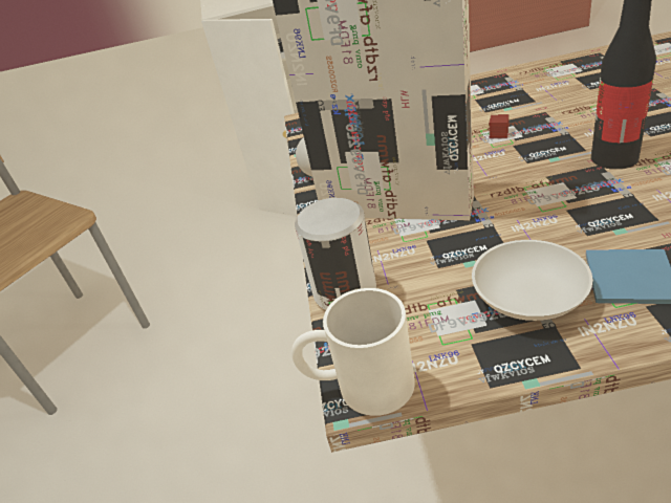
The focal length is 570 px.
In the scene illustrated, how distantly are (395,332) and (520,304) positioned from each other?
0.188 m

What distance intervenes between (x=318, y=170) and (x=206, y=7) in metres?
1.566

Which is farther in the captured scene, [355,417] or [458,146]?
[458,146]

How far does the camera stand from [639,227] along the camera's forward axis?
66.0 centimetres

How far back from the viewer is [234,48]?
75.17 inches

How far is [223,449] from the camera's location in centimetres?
149.3

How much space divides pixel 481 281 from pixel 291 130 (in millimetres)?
534

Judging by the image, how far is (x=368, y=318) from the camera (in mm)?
541

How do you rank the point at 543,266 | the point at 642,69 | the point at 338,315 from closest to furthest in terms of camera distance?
the point at 338,315 < the point at 543,266 < the point at 642,69

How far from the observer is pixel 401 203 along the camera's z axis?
0.738 metres

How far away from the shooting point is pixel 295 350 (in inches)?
20.20

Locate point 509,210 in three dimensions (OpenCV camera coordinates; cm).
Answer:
(22.2, -5.3, 72.9)

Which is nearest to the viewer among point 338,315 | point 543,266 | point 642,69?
point 338,315

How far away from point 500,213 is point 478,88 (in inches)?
15.22

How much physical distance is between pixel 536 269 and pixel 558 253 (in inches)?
1.15

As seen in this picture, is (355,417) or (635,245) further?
(635,245)

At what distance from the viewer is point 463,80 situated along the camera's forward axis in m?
0.612

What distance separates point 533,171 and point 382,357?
43.8 cm

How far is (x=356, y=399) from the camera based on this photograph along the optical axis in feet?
1.693

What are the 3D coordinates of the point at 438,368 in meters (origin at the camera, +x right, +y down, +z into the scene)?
(0.100, 0.113, 0.553)

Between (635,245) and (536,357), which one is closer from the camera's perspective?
(536,357)

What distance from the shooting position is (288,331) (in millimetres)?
1789

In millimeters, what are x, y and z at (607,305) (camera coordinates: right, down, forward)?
(276, 55, 578)
